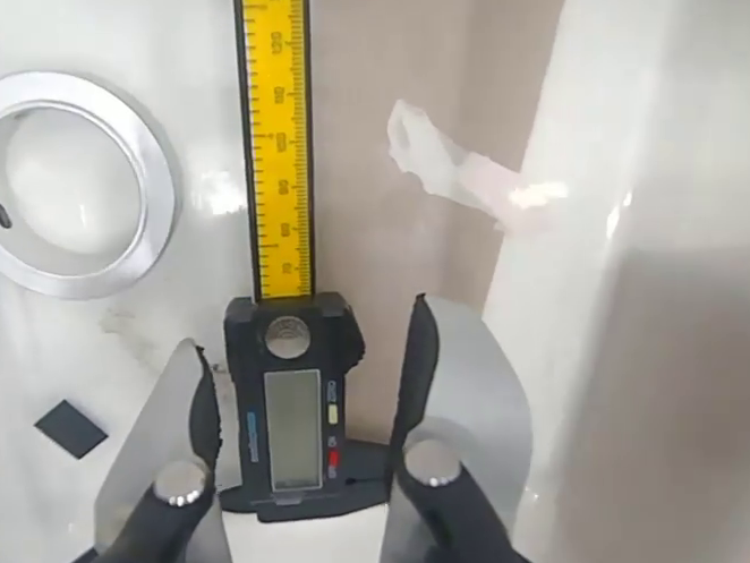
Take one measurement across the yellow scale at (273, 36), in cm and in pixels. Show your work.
Actual size ≈ 1.4 cm
Edge pixels: (240, 39), (305, 35)
Size in the image = √((305 - 240)² + (39 - 35)²) = 65 px
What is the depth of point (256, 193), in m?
0.124
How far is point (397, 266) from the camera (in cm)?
14.5
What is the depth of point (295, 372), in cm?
13.8
